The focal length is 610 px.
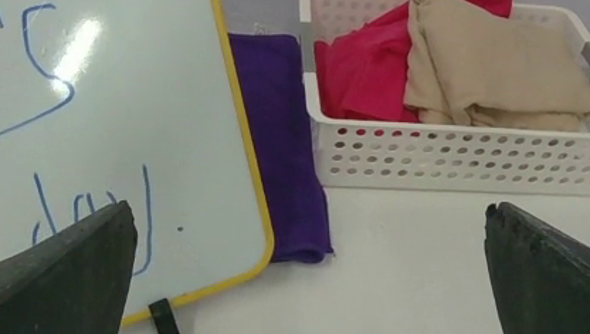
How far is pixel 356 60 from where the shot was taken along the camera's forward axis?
22.10 inches

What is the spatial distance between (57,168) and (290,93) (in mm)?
281

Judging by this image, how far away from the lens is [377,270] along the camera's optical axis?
1.573 ft

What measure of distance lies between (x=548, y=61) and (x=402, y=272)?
24.2 centimetres

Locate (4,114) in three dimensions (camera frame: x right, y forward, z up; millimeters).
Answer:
(-168, 360, 31)

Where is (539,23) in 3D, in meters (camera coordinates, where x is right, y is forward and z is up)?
(0.264, 0.645, 0.154)

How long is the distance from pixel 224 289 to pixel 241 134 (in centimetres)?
10.8

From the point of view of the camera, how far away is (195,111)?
402mm

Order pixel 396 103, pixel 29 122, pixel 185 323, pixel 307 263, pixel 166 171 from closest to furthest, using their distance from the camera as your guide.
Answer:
pixel 29 122 → pixel 166 171 → pixel 185 323 → pixel 307 263 → pixel 396 103

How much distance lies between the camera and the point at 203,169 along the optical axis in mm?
410

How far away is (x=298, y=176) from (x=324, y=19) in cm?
19.5

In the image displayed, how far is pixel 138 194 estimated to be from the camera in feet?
1.298

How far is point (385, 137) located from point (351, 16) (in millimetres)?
197

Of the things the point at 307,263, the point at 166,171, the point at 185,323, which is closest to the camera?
the point at 166,171

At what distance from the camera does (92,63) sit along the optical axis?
14.72 inches

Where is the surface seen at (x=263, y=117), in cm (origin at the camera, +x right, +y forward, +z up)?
(-2.9, 57.8, 4.7)

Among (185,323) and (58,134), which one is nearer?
(58,134)

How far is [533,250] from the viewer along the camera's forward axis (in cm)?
11.5

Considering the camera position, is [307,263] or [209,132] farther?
[307,263]

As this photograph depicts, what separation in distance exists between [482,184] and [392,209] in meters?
0.086

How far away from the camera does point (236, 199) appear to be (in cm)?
42.2

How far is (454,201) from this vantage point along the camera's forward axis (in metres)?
0.537

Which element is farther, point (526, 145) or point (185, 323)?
point (526, 145)
